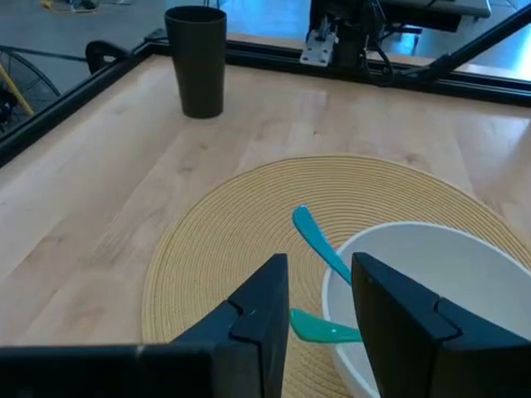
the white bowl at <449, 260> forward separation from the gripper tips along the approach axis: 14.1 centimetres
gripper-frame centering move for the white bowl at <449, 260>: Right: 11.4 centimetres, down: 7.7 centimetres
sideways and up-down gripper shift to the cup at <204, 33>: Left: 10.7 centimetres, up: 10.0 centimetres
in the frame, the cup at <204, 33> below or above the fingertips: Above
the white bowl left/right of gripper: Right
